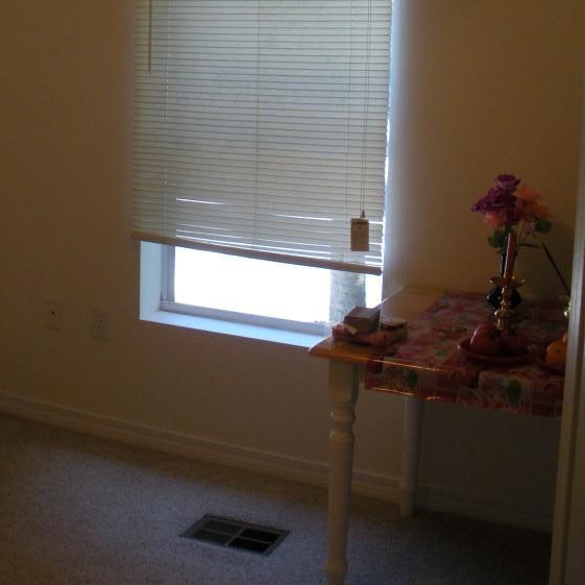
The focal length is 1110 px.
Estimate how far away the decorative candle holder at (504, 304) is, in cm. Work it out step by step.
Edges: (503, 277), (503, 330)
Physical span: about 13.9 cm
Apparent span = 330 - 277 = 53 px
Depth = focal length * physical span / apparent span = 1110 * 13.9 / 53 = 291.1 cm
